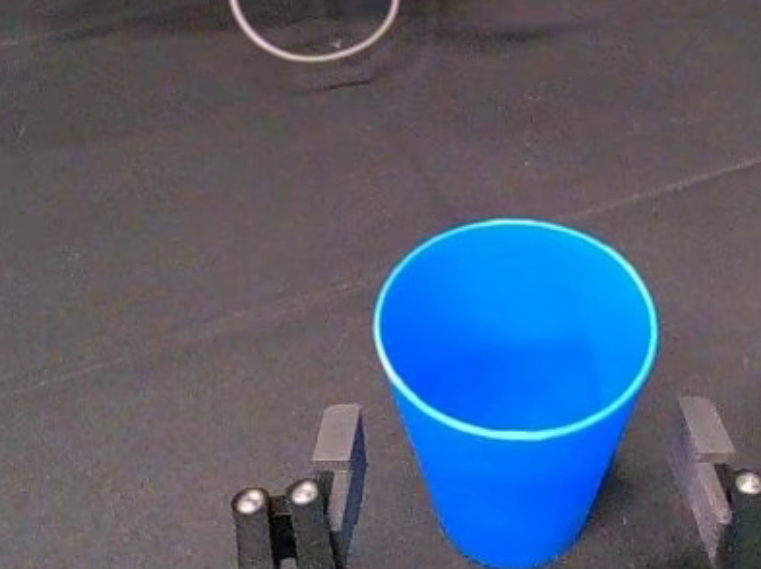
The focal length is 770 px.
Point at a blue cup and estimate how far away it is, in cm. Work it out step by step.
Location: (516, 328)
Opposite edges: (476, 223), (586, 517)
Size in pixels = sqrt((586 - 476)**2 + (517 - 223)**2) = 314 px
Actual size ~ 8.0 cm
Distance from the camera = focal length * actual size / size in pixels = 770 * 8.0 / 314 = 19.6 cm
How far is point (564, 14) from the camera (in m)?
0.456
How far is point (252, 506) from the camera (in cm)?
15.3
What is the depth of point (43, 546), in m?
0.216
